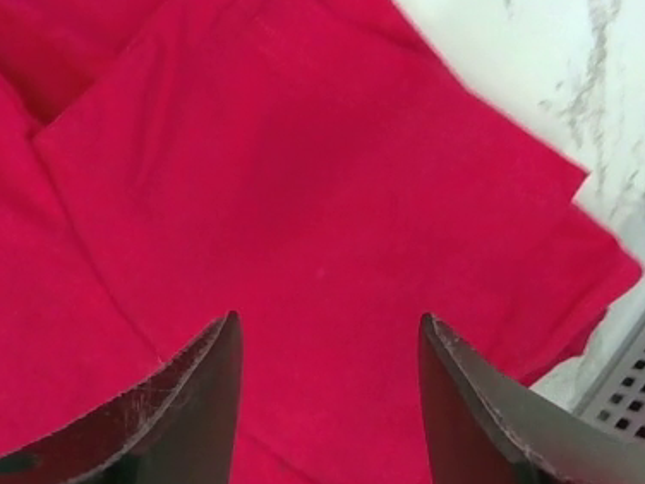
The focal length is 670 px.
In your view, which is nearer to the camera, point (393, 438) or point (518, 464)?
point (518, 464)

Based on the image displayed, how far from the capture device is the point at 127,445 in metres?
0.081

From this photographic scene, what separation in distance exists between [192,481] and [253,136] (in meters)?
0.163

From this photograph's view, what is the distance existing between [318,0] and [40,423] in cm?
17.7

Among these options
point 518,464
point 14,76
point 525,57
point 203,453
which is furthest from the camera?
point 525,57

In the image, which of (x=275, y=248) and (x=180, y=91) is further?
(x=275, y=248)

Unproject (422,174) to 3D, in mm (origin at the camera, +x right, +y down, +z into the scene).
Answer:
(41, -28, 274)

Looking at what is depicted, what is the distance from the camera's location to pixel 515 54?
288 mm

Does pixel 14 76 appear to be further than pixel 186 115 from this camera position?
No

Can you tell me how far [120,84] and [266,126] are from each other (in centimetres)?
5.3

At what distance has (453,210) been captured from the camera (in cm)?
28.2

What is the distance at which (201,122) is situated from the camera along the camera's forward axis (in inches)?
9.22

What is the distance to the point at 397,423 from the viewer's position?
29.3cm

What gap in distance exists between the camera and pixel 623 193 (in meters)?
0.329

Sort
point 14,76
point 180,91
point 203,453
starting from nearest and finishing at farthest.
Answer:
point 203,453
point 14,76
point 180,91

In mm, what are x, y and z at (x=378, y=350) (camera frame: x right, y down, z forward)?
(24, 46, 282)

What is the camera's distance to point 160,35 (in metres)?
0.221

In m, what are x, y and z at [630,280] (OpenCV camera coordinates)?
(0.144, 0.018, 0.309)

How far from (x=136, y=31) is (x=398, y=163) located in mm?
111

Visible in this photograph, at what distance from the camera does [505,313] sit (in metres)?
0.301

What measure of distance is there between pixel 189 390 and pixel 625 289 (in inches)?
10.36

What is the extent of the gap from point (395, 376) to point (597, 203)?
0.133 m

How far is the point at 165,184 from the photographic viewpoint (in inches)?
9.12
